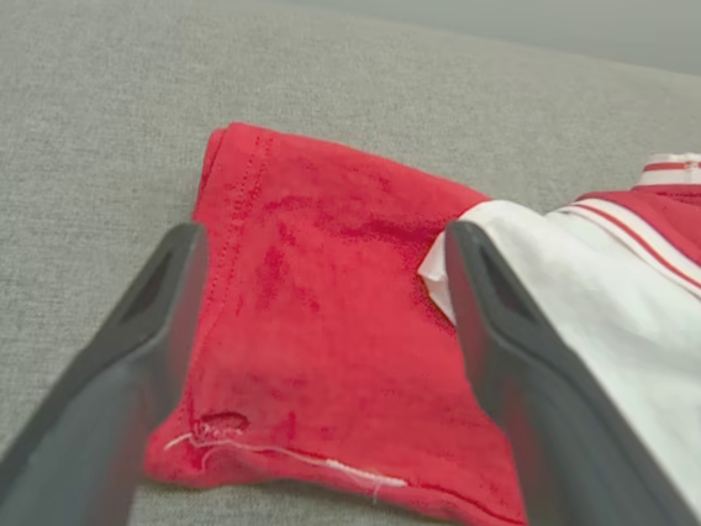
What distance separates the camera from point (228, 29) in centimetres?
34.2

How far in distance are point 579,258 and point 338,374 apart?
0.311 ft

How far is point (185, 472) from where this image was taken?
168 mm

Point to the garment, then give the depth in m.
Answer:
[326,333], 0.193 m

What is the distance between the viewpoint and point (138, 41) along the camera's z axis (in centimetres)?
30.4

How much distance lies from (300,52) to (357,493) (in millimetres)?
250

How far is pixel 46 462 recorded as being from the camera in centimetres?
6.4

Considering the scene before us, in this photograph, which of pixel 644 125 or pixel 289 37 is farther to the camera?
pixel 644 125

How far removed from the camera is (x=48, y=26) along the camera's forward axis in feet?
0.960

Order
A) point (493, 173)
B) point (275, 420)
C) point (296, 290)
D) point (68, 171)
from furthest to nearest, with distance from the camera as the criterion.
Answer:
point (493, 173)
point (68, 171)
point (296, 290)
point (275, 420)

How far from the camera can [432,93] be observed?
0.343m

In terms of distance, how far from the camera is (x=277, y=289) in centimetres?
19.9

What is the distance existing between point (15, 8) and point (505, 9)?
0.522 meters

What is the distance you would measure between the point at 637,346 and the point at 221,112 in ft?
0.643

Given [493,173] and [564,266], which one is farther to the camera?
[493,173]

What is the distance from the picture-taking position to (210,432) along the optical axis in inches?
6.76

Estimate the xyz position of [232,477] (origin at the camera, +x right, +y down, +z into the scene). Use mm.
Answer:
(-33, 60, 173)

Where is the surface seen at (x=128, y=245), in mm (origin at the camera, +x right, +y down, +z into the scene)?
(-81, -6, 214)
